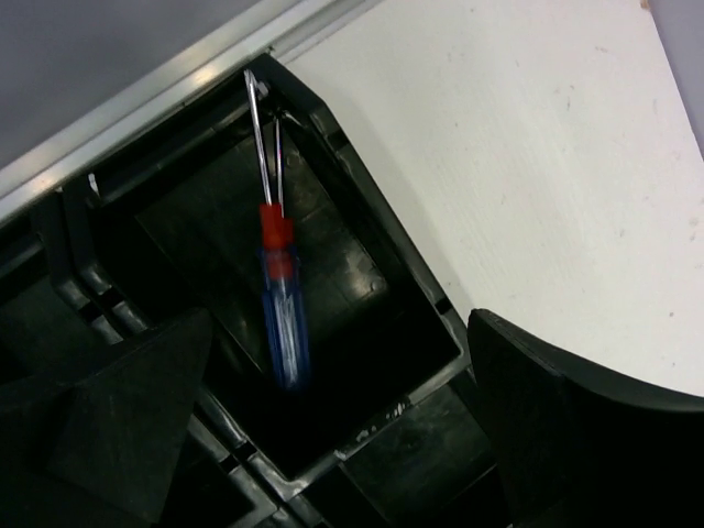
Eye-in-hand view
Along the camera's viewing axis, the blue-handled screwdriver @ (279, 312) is 22.7 centimetres out.
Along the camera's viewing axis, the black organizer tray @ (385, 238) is 19.1 centimetres out.
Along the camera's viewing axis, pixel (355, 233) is 25.7 centimetres out.
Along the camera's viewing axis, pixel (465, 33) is 25.6 centimetres out.
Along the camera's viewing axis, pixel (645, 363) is 34.0 centimetres out.
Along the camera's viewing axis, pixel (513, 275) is 29.7 centimetres out.
